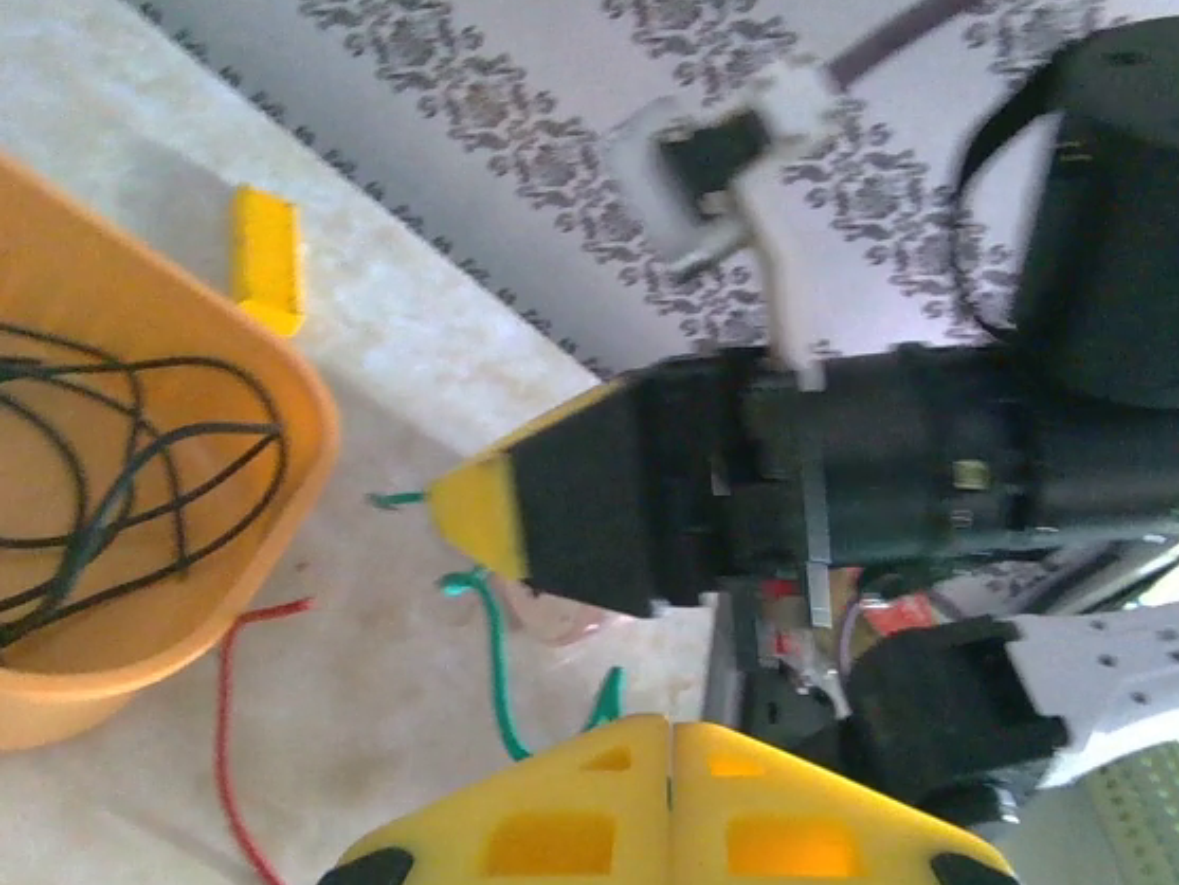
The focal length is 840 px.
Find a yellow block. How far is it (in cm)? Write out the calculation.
Location: (265, 240)
Edges: (234, 263), (300, 259)
Size in pixels = √((300 - 234)² + (263 - 259)²) = 66 px
Physical size ≈ 3.2 cm
Depth = focal length · physical size / size in pixels = 840 · 3.2 / 66 = 40.7 cm
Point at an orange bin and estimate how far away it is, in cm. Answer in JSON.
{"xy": [77, 278], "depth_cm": 29.9}
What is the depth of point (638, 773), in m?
0.08
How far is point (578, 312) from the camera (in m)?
0.64
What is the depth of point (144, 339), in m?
0.31
